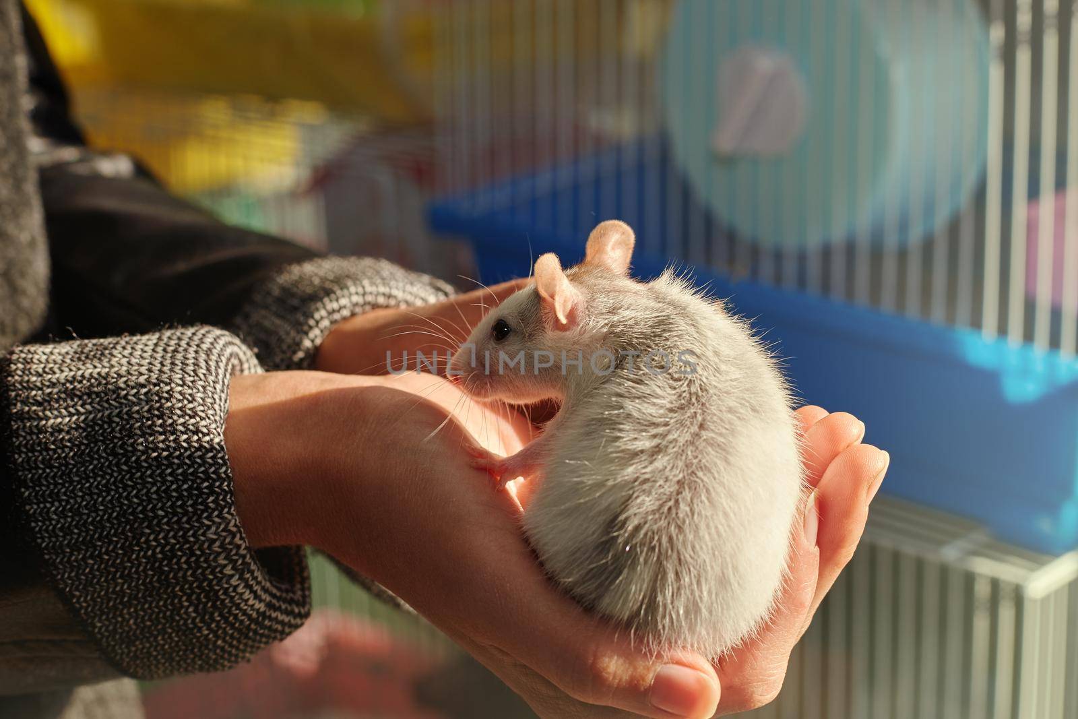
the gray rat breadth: 9.2cm
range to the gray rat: 50.9cm
